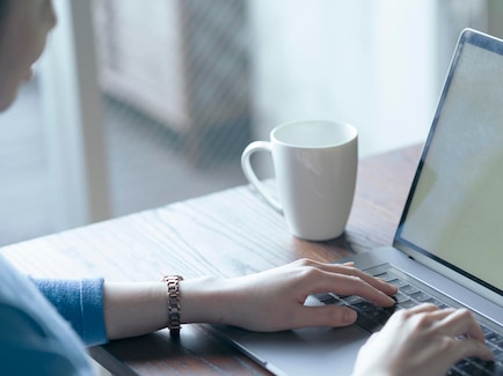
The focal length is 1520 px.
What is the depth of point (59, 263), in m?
1.44
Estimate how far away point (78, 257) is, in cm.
145.7
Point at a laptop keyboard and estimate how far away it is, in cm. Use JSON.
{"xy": [463, 370], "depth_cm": 122.8}
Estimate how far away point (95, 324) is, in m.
1.30
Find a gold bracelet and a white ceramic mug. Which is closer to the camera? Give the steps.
Gold bracelet: pixel (174, 302), depth ≈ 131.2 cm
White ceramic mug: pixel (310, 175), depth ≈ 147.4 cm
Depths: 131.2 < 147.4
Answer: gold bracelet
